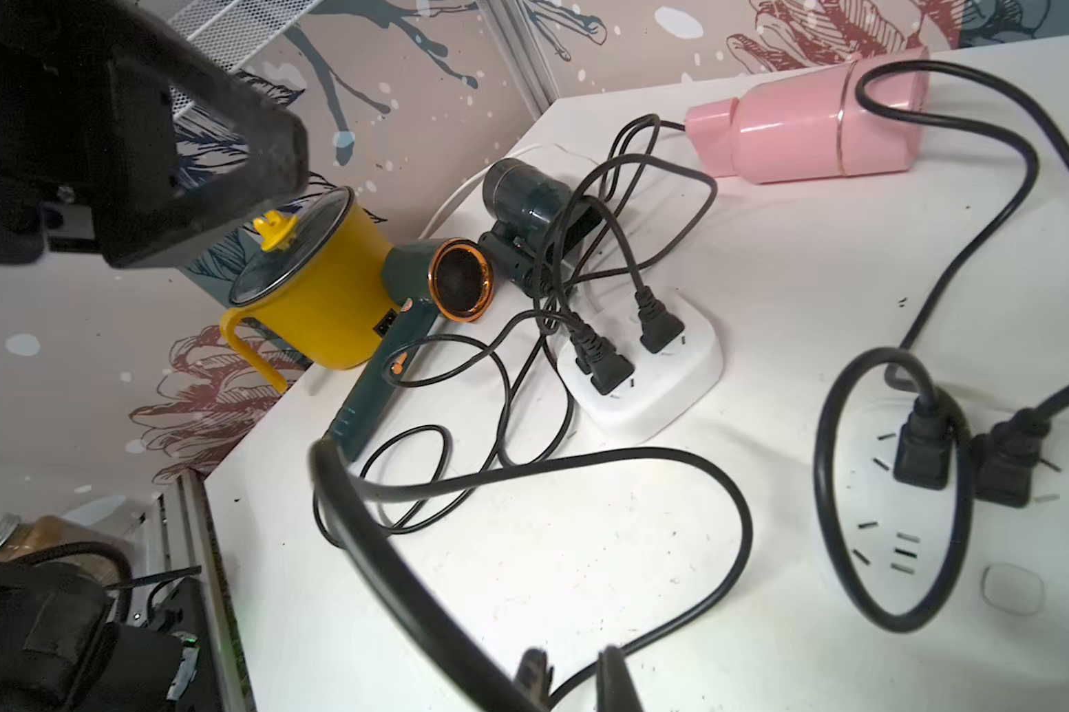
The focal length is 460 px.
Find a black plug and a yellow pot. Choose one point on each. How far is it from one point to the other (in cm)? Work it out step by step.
Black plug: at (1004, 451), depth ~ 16.8 cm
Yellow pot: at (307, 287), depth ~ 46.0 cm
Gap across the image ~ 43.8 cm
Depth gap = 46.0 - 16.8 = 29.2 cm
Straight-line distance = sqrt(gap across the image**2 + depth gap**2) = sqrt(43.8**2 + 29.2**2) = 52.6 cm
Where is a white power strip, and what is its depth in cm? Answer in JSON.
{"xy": [674, 376], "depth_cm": 28.6}
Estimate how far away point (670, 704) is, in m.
0.222
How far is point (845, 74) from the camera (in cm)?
30.8
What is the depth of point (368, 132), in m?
0.628
